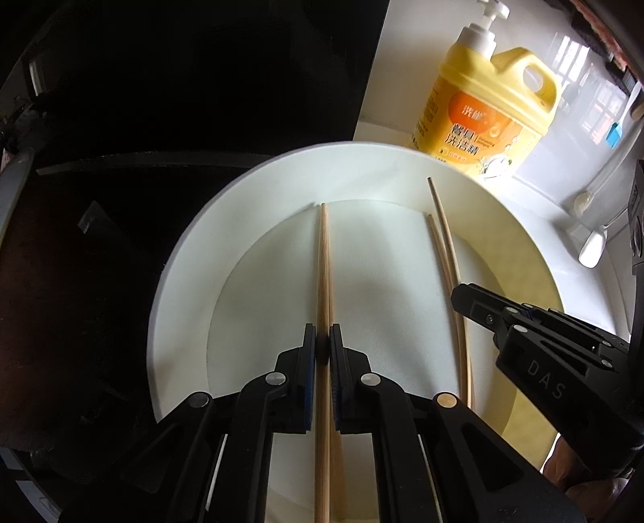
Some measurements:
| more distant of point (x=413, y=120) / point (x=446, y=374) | point (x=413, y=120) |
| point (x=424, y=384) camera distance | 149 millimetres |
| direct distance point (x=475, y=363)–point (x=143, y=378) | 240 millimetres |
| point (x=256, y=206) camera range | 160 millimetres |
